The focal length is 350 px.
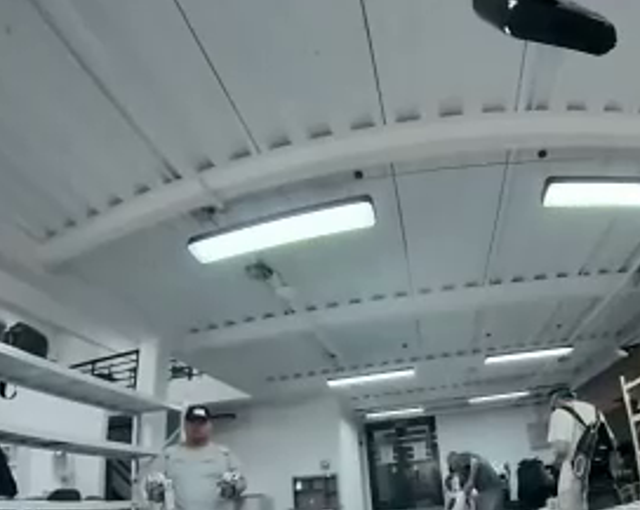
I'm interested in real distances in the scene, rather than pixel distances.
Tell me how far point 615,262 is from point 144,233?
419.5 centimetres

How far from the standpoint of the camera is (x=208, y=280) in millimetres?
3340

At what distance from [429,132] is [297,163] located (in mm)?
724

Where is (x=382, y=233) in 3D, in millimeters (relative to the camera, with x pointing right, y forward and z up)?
(481, 2850, 177)

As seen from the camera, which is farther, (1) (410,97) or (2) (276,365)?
(2) (276,365)

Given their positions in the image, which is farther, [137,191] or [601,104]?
[137,191]

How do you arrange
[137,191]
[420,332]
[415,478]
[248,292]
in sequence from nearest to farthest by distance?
[137,191] → [248,292] → [420,332] → [415,478]

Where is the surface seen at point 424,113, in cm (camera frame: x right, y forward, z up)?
(54.2, 198.8, 80.6)

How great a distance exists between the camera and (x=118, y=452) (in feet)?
7.84

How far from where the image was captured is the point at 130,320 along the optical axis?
149.48 inches

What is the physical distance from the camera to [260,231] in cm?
222.3

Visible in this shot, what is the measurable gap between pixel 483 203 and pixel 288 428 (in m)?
4.96

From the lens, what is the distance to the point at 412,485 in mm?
4900

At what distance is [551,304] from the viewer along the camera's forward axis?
11.789 feet

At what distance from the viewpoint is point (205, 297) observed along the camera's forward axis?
3555 millimetres

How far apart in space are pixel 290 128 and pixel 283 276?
5.022 feet

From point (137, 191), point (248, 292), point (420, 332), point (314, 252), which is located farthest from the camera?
point (420, 332)

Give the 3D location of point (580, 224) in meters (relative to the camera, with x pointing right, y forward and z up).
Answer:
(2.075, 2.541, 0.399)

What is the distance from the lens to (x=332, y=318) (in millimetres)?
3724

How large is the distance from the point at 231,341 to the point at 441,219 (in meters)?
2.62

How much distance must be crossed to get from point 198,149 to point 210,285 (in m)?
1.53

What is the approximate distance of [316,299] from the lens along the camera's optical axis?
368.7 centimetres

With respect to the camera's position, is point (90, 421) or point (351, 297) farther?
point (90, 421)
